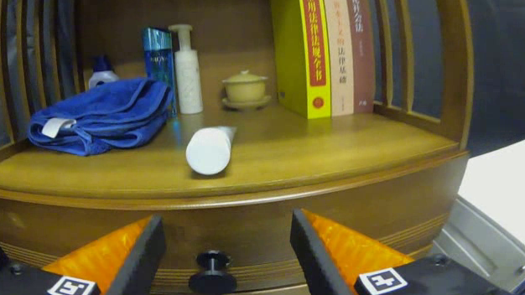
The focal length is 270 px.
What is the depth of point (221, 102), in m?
0.582
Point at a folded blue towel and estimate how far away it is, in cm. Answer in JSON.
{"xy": [105, 117], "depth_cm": 32.8}
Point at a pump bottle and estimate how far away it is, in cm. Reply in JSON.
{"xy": [187, 70], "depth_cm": 52.1}
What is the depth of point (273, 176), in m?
0.236
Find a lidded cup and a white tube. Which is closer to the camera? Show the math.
Lidded cup: at (245, 89), depth ≈ 49.4 cm
White tube: at (210, 150), depth ≈ 23.8 cm
Comparison: 23.8 < 49.4
Closer: white tube
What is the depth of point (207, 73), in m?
0.571
